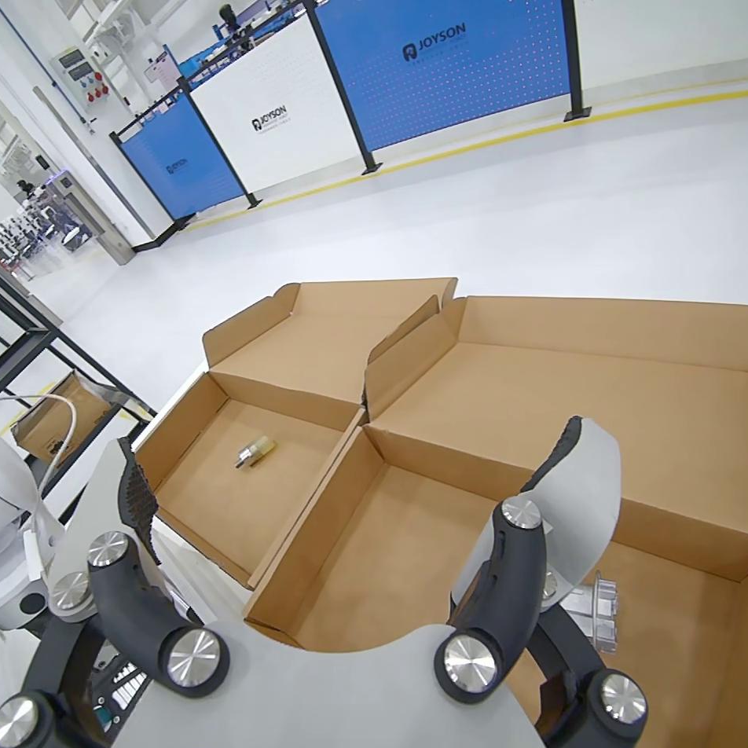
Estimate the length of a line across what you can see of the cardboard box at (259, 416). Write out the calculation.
Actual span: about 45.5 cm
Opposite edges: (180, 533), (349, 283)
Apparent span = sqrt((349 - 180)^2 + (533 - 283)^2) = 302 px
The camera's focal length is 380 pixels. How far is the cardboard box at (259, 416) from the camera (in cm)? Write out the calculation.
Distance from the camera = focal length * actual span / apparent span = 380 * 45.5 / 302 = 57.3 cm
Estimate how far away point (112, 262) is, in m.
4.171
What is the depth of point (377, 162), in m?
3.049
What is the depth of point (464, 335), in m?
0.487
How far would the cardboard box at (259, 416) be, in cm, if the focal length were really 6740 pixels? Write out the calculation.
Distance from the camera = focal length * actual span / apparent span = 6740 * 45.5 / 302 = 1015.5 cm
